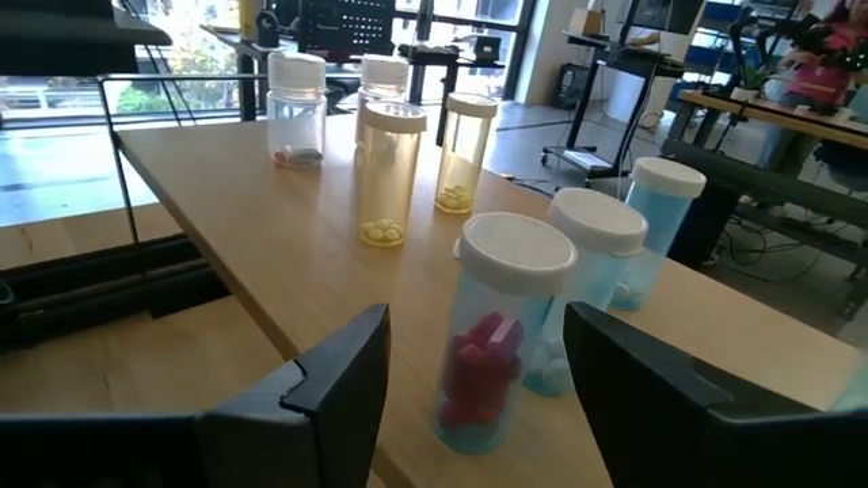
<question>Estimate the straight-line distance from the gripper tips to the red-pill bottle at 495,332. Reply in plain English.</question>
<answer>It's 12 millimeters.</answer>
